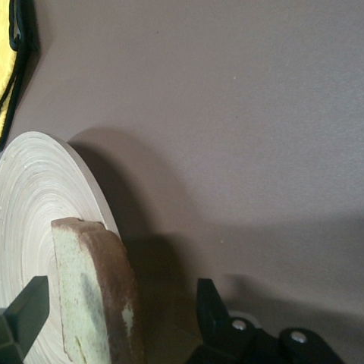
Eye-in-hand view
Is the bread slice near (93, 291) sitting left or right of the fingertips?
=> left
